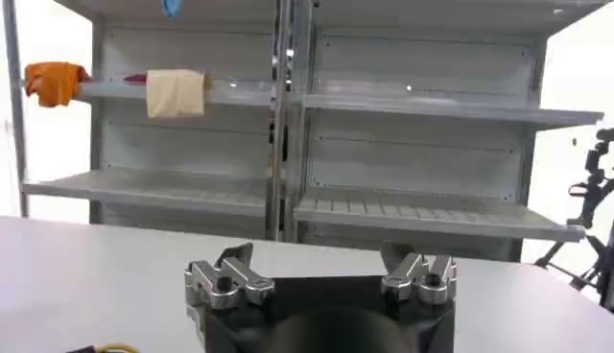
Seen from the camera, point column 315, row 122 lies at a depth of 138 centimeters.
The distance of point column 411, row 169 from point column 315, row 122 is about 46 centimeters.
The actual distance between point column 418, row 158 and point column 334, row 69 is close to 52 centimeters.
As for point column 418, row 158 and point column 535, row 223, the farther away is point column 418, row 158.
